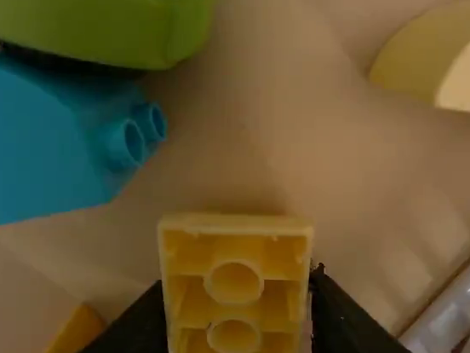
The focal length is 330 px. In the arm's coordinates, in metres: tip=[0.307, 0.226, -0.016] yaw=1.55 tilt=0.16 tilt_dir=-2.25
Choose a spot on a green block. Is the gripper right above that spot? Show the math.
Green block: at (89, 8)
Spot straight below the gripper: (243, 294)
Gap right in the picture: about -0.019 m
Gap up in the picture: about 0.072 m
Picture right, in the arm's axes = (cos(yaw), sin(yaw)) = (cos(1.55), sin(1.55)) = (0.021, 1.000)
Picture up, in the arm's axes = (-sin(yaw), cos(yaw)) = (-1.000, 0.021)
Move = gap right * picture right + gap up * picture up = -0.019 * (0.021, 1.000) + 0.072 * (-1.000, 0.021) = (-0.072, -0.017) m
Target = tip + move = (0.307, 0.226) + (-0.072, -0.017) = (0.235, 0.209) m
Distance to move = sqrt((-0.072)^2 + (-0.017)^2) = 0.074 m
Lined up (within 0.02 m)? 0.074 >= 0.02, so no
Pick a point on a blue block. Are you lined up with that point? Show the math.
Blue block: at (38, 141)
Spot straight below the gripper: (243, 294)
Gap right in the picture: about -0.030 m
Gap up in the picture: about 0.052 m
Picture right, in the arm's axes = (cos(yaw), sin(yaw)) = (cos(1.55), sin(1.55)) = (0.021, 1.000)
Picture up, in the arm's axes = (-sin(yaw), cos(yaw)) = (-1.000, 0.021)
Move = gap right * picture right + gap up * picture up = -0.030 * (0.021, 1.000) + 0.052 * (-1.000, 0.021) = (-0.053, -0.029) m
Target = tip + move = (0.307, 0.226) + (-0.053, -0.029) = (0.254, 0.197) m
Distance to move = sqrt((-0.053)^2 + (-0.029)^2) = 0.060 m
Lined up (within 0.02 m)? 0.060 >= 0.02, so no
